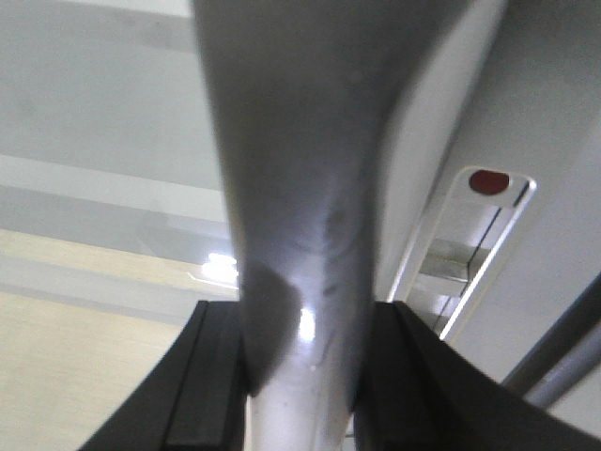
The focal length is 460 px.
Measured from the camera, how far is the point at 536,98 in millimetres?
121

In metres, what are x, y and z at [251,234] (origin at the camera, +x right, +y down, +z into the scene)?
(-0.006, 0.003, 0.062)

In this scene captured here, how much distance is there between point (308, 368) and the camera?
0.082 meters

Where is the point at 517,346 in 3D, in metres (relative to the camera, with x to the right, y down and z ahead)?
(0.085, 0.052, 0.181)

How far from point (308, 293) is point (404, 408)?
0.025m

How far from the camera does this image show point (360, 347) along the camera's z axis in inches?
3.20

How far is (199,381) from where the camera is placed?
0.077 metres

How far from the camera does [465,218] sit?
0.156 m

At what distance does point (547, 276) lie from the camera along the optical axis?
0.157 m

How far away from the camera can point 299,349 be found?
0.078 m

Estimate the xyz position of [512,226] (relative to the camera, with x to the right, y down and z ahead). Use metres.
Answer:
(0.068, 0.005, 0.149)

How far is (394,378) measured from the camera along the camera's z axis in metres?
0.081

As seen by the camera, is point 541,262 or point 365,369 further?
point 541,262

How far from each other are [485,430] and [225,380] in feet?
0.131

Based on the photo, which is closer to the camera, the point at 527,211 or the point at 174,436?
the point at 174,436

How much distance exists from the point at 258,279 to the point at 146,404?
27 millimetres

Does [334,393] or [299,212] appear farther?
[334,393]

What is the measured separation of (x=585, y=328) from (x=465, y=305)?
41mm

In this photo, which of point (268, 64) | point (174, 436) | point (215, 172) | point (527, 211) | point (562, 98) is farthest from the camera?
point (215, 172)

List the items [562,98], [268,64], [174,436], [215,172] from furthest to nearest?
[215,172], [562,98], [174,436], [268,64]

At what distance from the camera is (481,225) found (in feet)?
0.507

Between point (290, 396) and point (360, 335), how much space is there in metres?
0.023

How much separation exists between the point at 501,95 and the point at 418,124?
0.107 ft
